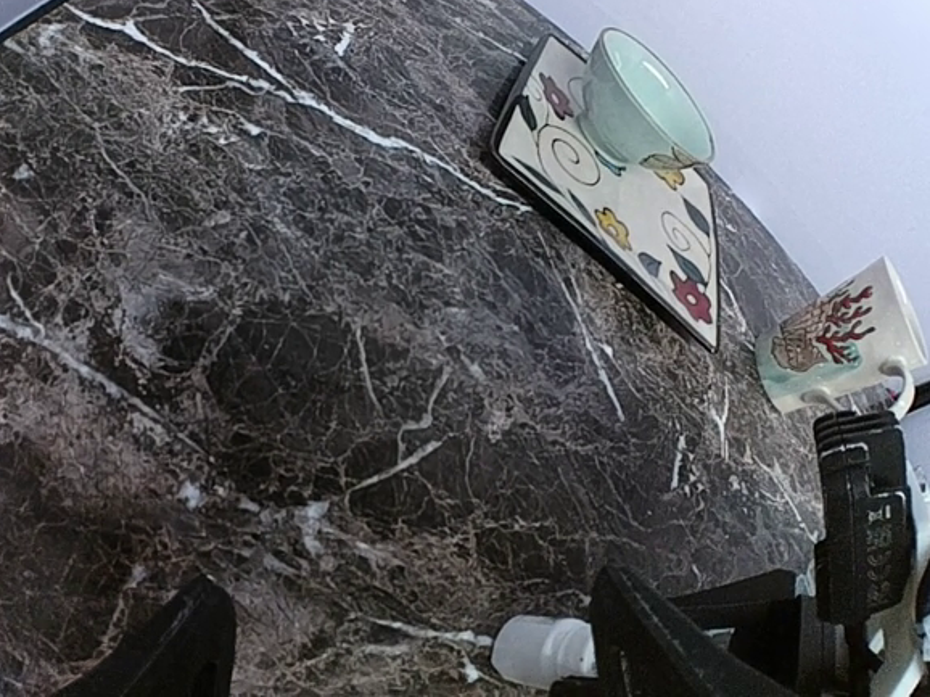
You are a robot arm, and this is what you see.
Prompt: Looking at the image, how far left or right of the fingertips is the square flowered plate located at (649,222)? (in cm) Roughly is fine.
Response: 17 cm right

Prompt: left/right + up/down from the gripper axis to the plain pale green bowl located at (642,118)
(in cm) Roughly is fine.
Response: 15 cm right / 7 cm up

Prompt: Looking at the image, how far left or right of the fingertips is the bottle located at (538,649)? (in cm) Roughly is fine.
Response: 5 cm right

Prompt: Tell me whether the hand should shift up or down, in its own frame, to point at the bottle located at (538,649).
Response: down

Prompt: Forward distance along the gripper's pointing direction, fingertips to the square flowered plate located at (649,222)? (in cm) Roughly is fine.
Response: approx. 30 cm

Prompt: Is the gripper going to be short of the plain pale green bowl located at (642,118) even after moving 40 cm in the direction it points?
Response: no

